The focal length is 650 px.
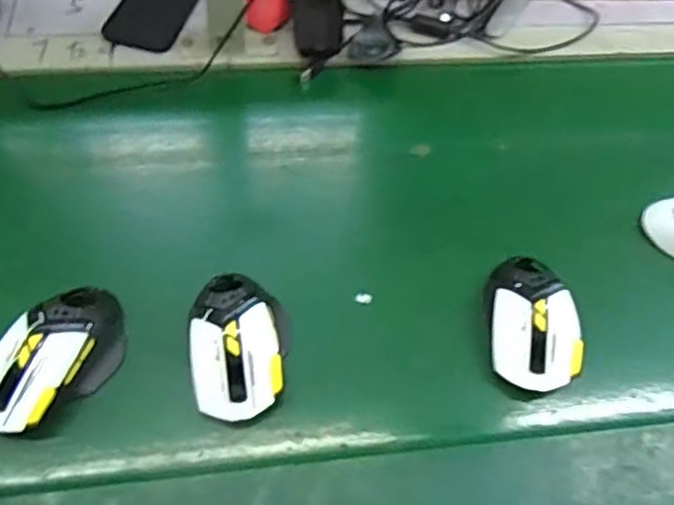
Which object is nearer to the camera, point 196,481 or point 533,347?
point 196,481

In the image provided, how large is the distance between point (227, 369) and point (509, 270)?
239 millimetres

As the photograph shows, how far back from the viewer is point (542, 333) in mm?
494

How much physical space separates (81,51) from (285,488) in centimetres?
45.9

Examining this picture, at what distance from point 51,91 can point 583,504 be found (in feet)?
1.789

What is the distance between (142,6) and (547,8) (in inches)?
17.52

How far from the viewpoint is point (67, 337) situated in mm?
452

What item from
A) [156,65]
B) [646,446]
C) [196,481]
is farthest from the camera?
[156,65]

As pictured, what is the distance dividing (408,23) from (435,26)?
0.032 m

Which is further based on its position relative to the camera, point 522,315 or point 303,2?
point 303,2

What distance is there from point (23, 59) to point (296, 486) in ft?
1.532

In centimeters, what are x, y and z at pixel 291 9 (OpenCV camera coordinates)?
(-4.9, -26.2, 68.9)

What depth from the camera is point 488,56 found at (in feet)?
2.265

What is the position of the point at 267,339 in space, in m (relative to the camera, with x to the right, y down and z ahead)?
(-0.050, 0.062, 0.469)

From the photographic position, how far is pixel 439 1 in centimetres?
70.0

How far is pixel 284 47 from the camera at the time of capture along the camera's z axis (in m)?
0.671

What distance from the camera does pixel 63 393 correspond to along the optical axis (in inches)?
17.48

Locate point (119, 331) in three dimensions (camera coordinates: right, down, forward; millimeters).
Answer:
(-163, 58, 485)

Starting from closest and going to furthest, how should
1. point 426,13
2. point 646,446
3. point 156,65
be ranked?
point 646,446
point 156,65
point 426,13

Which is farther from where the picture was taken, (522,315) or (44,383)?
(522,315)

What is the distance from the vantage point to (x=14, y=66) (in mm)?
603

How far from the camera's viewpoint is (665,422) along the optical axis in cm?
49.5

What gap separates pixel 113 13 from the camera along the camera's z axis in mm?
661
